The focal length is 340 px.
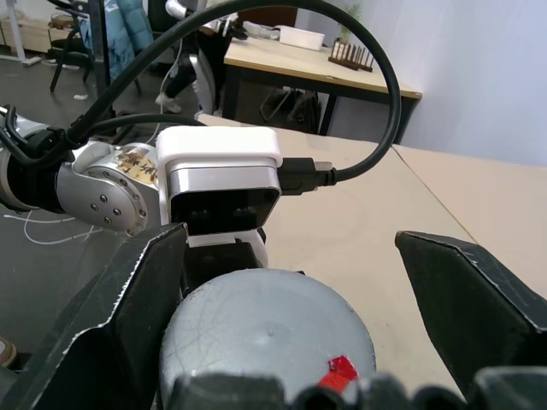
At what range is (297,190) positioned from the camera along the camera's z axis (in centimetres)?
15.8

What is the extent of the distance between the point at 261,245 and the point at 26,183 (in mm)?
180

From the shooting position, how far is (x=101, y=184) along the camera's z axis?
20.8cm

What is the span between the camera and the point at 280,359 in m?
0.068

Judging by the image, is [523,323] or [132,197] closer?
[523,323]

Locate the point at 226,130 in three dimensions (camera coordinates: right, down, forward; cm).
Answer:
(-1.6, -2.8, 12.6)

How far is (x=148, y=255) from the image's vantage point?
0.070 meters

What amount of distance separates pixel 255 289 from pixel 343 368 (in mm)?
26

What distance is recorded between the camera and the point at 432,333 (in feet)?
0.273

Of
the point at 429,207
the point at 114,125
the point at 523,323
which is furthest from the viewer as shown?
the point at 429,207

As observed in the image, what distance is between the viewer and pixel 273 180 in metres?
0.129

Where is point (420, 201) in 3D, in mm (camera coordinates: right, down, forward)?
(225, -4, 502)

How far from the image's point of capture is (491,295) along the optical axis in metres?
0.064

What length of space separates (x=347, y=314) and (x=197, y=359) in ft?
0.120

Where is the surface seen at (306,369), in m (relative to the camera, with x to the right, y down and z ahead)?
(0.007, 0.033, 0.067)

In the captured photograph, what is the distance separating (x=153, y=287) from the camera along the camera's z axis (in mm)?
69

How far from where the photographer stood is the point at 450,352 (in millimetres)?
76

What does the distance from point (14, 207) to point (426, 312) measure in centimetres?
28.8

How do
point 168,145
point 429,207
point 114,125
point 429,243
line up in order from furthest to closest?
1. point 429,207
2. point 114,125
3. point 168,145
4. point 429,243

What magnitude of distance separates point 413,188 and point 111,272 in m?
0.541

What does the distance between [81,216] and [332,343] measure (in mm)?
211

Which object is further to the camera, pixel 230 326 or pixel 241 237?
pixel 241 237
